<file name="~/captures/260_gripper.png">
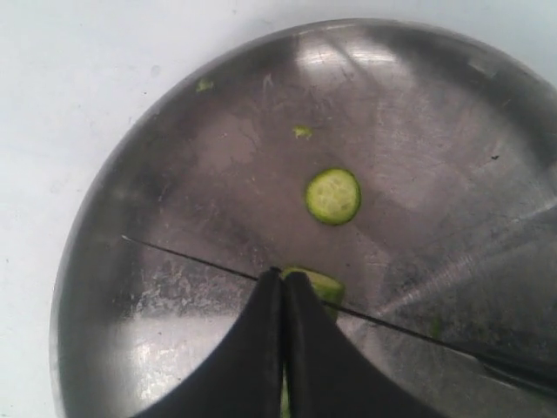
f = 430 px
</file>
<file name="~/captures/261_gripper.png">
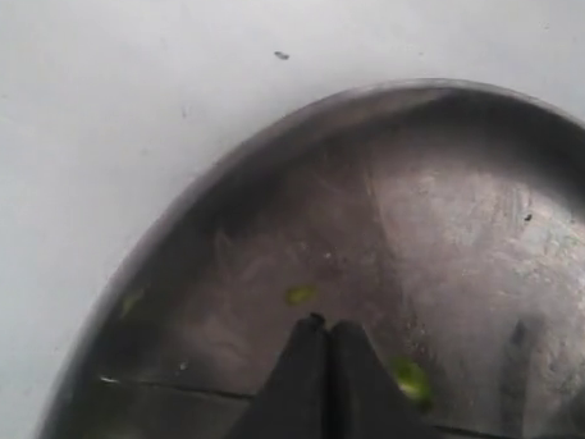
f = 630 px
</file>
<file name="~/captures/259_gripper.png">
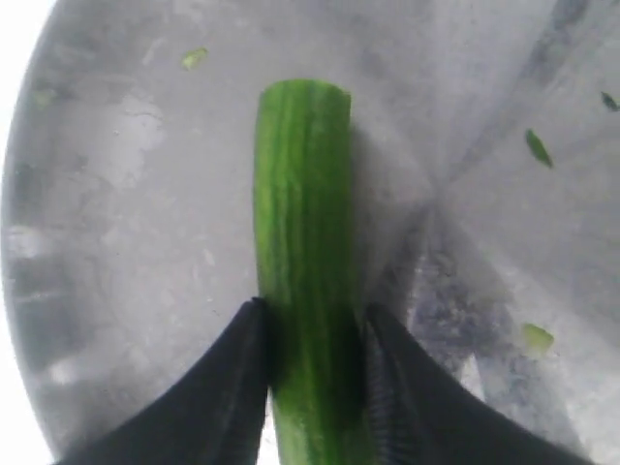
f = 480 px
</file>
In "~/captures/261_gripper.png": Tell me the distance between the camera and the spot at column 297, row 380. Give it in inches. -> 3.6
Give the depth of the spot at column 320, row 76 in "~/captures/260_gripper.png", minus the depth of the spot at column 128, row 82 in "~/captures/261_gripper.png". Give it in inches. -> 1.2
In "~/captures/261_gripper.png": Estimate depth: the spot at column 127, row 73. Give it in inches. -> 6.6
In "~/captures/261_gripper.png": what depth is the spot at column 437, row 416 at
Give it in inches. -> 7.1
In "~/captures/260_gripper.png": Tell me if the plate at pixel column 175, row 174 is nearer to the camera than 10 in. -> Yes
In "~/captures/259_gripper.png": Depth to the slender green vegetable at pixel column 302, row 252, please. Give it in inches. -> 4.3
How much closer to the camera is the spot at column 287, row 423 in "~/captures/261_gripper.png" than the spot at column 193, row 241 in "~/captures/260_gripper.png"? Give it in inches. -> 4.2
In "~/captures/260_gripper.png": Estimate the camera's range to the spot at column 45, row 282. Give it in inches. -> 7.5
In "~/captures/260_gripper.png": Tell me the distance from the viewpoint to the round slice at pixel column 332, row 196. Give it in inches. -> 7.6
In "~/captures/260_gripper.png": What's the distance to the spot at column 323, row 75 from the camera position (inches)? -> 7.8
